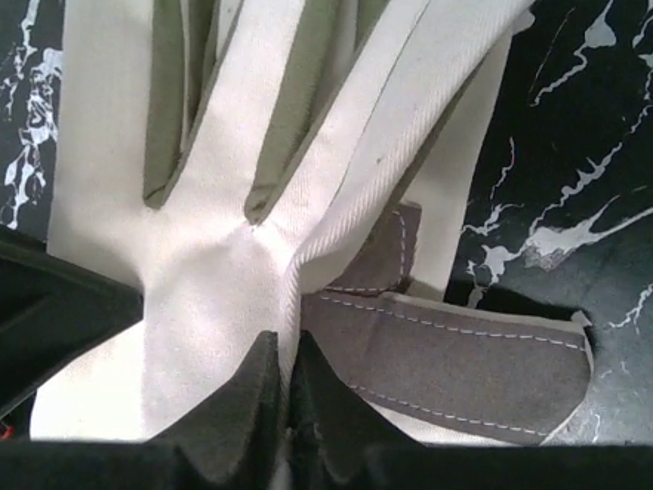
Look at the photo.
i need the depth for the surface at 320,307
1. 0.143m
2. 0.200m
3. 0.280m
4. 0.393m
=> 2
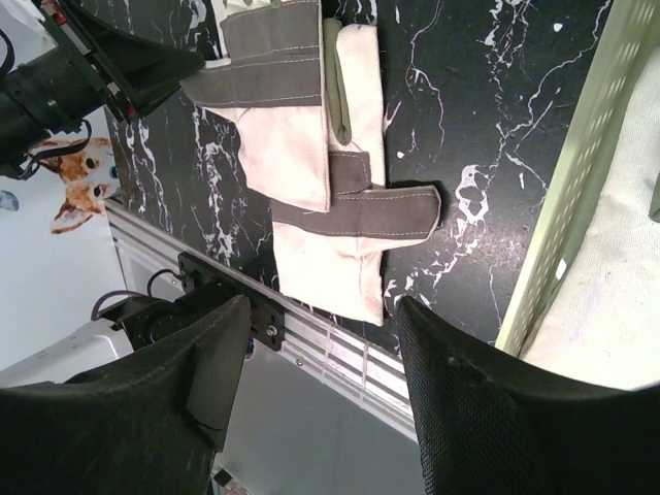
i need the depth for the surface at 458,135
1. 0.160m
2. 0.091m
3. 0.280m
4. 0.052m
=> 3
